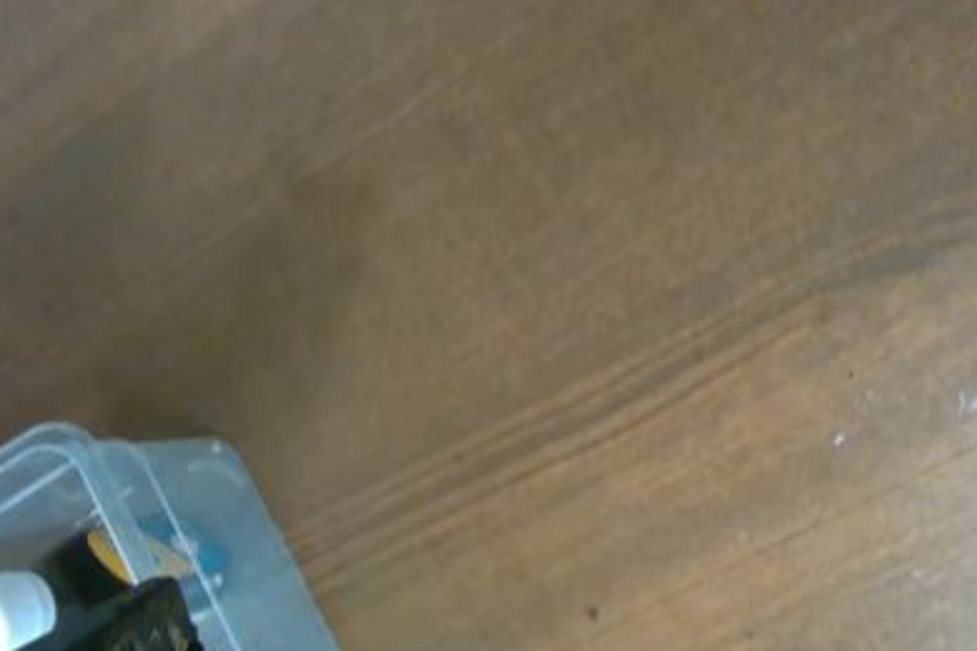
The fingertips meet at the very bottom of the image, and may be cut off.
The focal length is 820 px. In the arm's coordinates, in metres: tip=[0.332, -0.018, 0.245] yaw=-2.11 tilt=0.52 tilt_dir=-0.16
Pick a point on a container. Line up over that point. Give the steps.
Container: pixel (169, 494)
Where the gripper would land: (709, 439)
Offset right in the picture ≈ -0.211 m
Offset up in the picture ≈ -0.021 m
Picture right, in the arm's axes = (cos(yaw), sin(yaw)) = (cos(-2.11), sin(-2.11)) = (-0.513, -0.858)
Picture up, in the arm's axes = (-sin(yaw), cos(yaw)) = (0.858, -0.513)
Move = offset right · picture right + offset up · picture up = -0.211 · (-0.513, -0.858) + (-0.021) · (0.858, -0.513) = (0.090, 0.192) m
Goal = tip + move = (0.332, -0.018) + (0.090, 0.192) = (0.422, 0.174) m
Distance to move = √(0.090² + 0.192²) = 0.212 m
Lined up before the move (within 0.02 m)? 0.212 ≥ 0.02, so no
